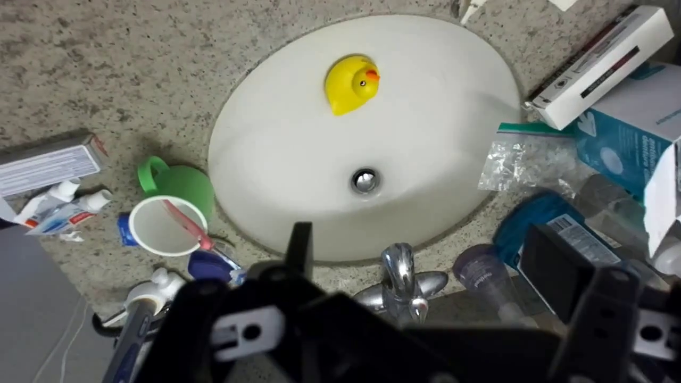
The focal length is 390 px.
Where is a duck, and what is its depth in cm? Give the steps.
Position in the image: (346, 87)
Edges: (325, 93), (378, 71)
Size in the image = sqrt((378 - 325)^2 + (93 - 71)^2) = 57 px
Real size: about 6.7 cm
Depth = focal length * real size / size in the image = 390 * 6.7 / 57 = 45.8 cm
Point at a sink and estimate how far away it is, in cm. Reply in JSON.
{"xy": [287, 153], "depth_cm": 51.1}
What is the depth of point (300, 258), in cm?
12.8
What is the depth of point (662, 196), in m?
0.413
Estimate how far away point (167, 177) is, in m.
0.425
